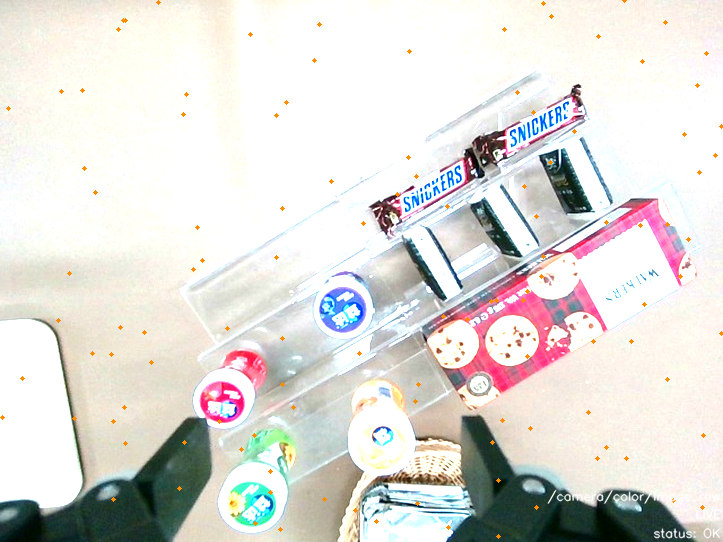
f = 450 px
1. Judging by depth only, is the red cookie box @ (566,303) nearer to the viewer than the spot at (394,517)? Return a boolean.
true
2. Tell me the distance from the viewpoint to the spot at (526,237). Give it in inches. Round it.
roughly 16 inches
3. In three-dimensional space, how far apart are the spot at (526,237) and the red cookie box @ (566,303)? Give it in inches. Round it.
roughly 3 inches
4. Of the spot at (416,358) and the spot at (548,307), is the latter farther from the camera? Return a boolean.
false
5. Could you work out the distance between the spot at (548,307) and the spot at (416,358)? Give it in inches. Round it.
roughly 6 inches
